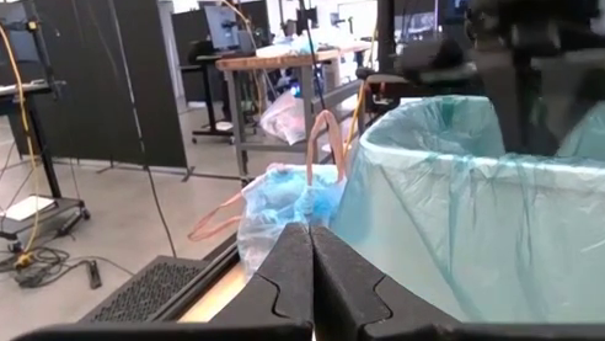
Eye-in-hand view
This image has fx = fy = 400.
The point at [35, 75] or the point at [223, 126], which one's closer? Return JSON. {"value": "point at [35, 75]"}
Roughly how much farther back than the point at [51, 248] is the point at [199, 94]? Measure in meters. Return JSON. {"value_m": 2.45}
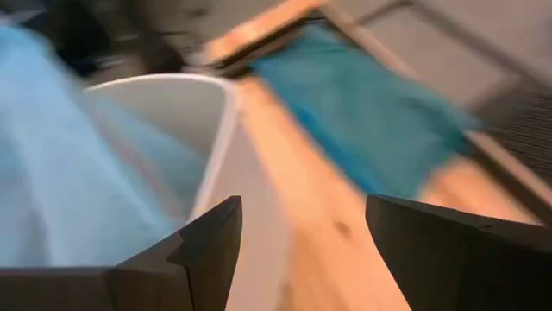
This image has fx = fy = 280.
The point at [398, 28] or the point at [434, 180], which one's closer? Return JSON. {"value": "point at [434, 180]"}
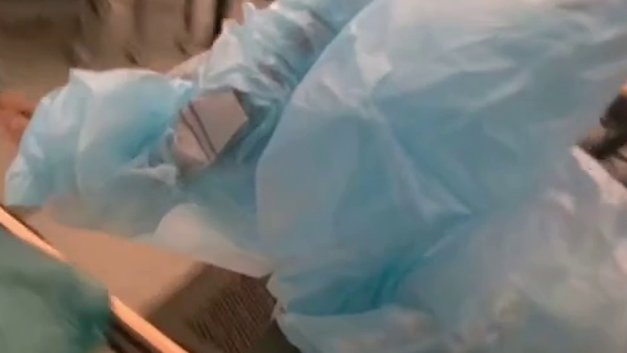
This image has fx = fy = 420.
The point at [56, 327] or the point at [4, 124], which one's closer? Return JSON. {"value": "point at [56, 327]"}
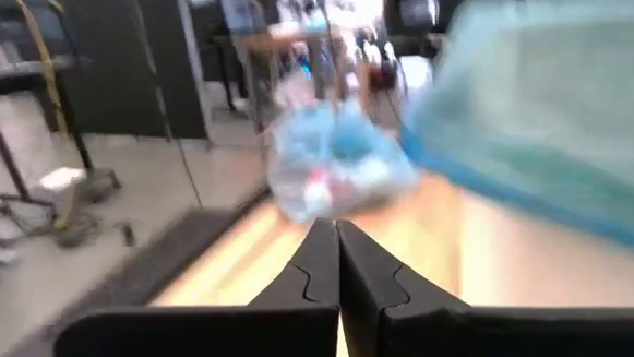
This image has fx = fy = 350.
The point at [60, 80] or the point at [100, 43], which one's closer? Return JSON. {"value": "point at [60, 80]"}
